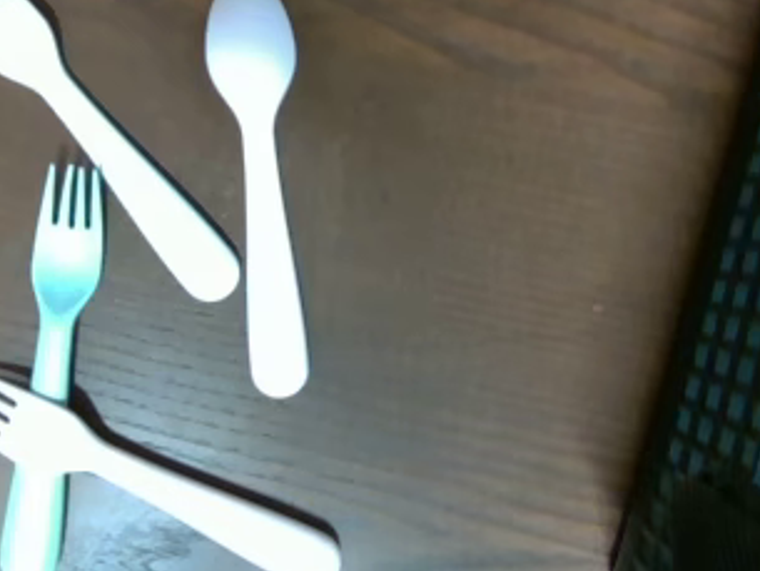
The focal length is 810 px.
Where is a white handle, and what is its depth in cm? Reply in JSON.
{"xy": [188, 243], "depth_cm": 30.7}
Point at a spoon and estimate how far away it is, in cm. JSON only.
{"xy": [250, 23], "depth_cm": 30.5}
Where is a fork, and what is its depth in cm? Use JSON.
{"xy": [16, 420], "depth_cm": 30.2}
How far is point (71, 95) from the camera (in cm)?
30.7
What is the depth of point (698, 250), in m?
0.320
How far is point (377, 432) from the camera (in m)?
0.317
